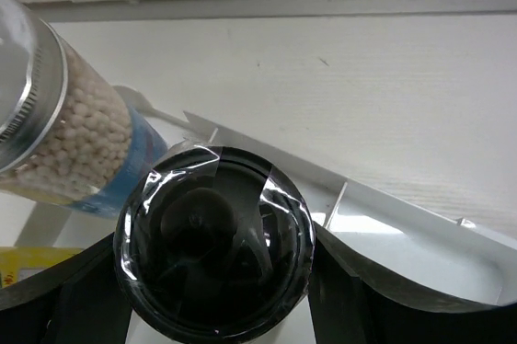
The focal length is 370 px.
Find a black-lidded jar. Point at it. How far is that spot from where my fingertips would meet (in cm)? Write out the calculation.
Where the fingertips would meet: at (222, 230), depth ≈ 14.9 cm
Black-lidded jar: at (213, 244), depth ≈ 11.0 cm
Ahead = object depth - fingertip depth = 11.0 - 14.9 = -3.9 cm
Right of the fingertips ≈ -0.1 cm
Down from the fingertips ≈ -0.1 cm
Straight-line distance = sqrt(ahead^2 + right^2 + down^2) = sqrt((-3.9)^2 + (-0.1)^2 + (-0.1)^2) = 3.9 cm
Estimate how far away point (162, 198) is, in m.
0.110
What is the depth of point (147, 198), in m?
0.110
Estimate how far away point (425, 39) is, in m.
0.247
